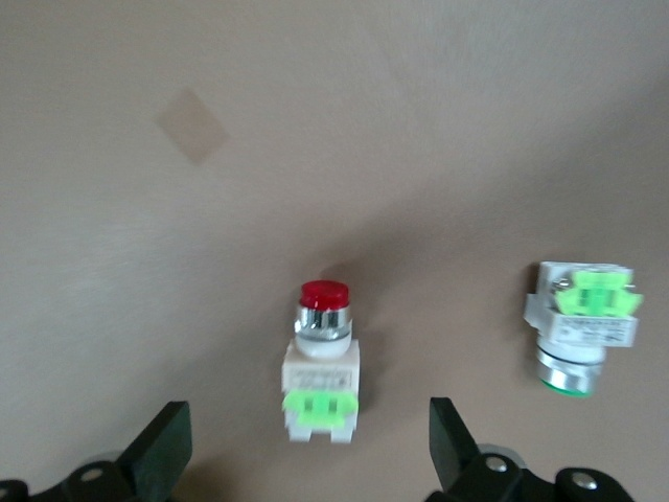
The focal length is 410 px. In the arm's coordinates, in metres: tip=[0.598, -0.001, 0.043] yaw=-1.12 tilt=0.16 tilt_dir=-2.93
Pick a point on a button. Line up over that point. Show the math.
Button: at (323, 360)
Going straight down, the gripper lands at: (318, 371)
Error right in the picture ≈ 0.002 m
Error up in the picture ≈ 0.005 m
Picture right, in the arm's axes = (cos(yaw), sin(yaw)) = (cos(-1.12), sin(-1.12)) = (0.436, -0.900)
Picture up, in the arm's axes = (-sin(yaw), cos(yaw)) = (0.900, 0.436)
Move = error right × picture right + error up × picture up = 0.002 × (0.436, -0.900) + 0.005 × (0.900, 0.436) = (0.005, 0.000) m
Target = tip + move = (0.598, -0.001) + (0.005, 0.000) = (0.603, -0.001) m
Distance to move = √(0.005² + 0.000²) = 0.005 m
Already lined up (within 0.02 m)? 0.005 < 0.02, so yes
